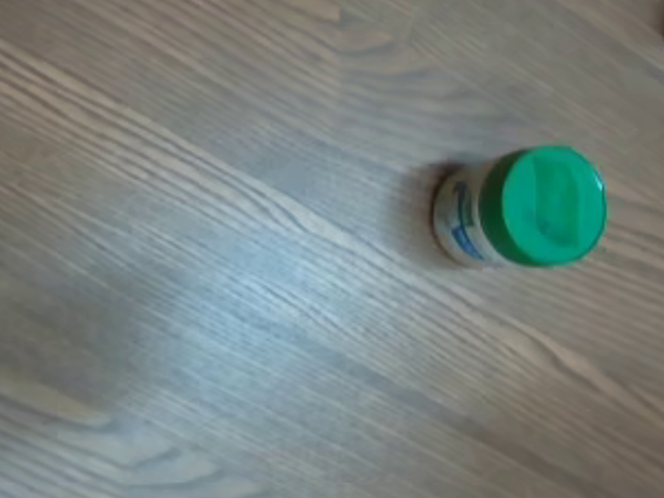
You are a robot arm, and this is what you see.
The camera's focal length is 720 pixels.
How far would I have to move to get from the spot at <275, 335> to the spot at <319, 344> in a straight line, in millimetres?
roughly 28 millimetres

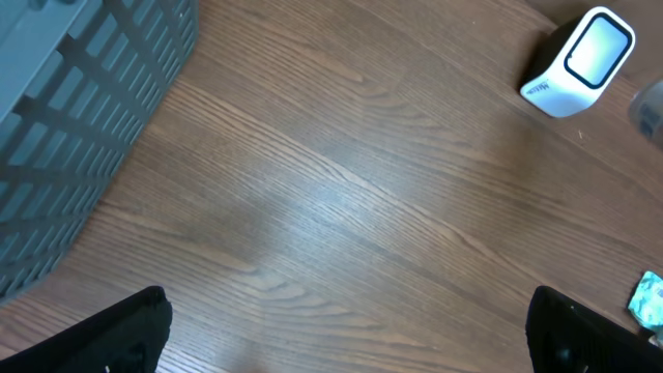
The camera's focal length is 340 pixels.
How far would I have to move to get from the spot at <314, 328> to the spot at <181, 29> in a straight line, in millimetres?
roughly 359 millimetres

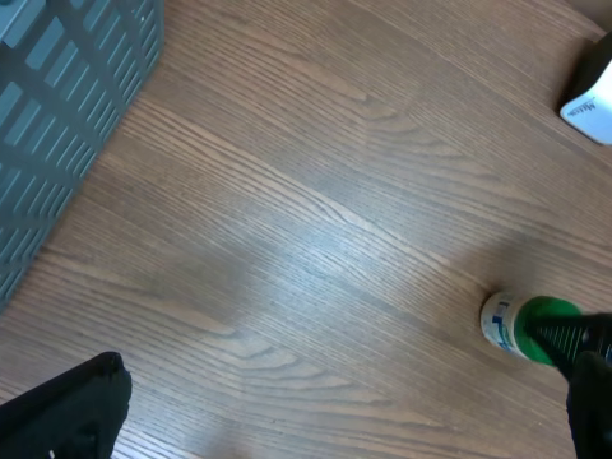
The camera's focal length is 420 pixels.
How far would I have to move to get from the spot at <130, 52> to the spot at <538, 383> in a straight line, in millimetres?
roughly 533 millimetres

